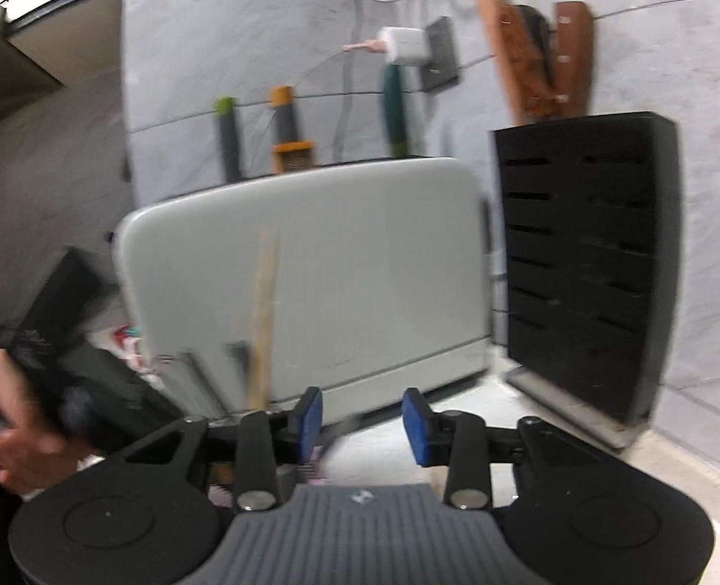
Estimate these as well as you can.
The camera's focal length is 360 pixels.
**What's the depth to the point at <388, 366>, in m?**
About 0.395 metres from the camera.

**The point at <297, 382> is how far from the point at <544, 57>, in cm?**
Roughly 38.9 centimetres.

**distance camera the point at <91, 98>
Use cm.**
68.2 centimetres or so.

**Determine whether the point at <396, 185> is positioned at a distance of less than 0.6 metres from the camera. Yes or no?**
Yes.

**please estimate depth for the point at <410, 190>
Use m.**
Looks like 0.353 metres.

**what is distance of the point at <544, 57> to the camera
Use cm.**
Somewhere near 23.0 centimetres.

